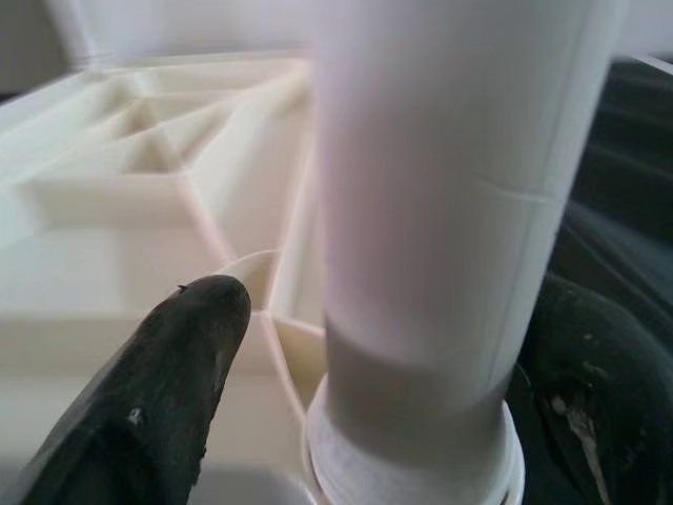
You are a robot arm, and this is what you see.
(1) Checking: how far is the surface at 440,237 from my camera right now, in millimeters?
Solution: 52 mm
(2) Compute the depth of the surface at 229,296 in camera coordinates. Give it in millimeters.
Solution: 87 mm
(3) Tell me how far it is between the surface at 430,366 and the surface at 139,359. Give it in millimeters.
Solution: 43 mm
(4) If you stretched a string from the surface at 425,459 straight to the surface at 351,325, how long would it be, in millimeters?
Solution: 28 mm
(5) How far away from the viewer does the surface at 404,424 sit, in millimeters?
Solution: 67 mm
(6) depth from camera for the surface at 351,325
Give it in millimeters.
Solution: 64 mm
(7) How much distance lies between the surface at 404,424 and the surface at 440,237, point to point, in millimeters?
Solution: 33 mm
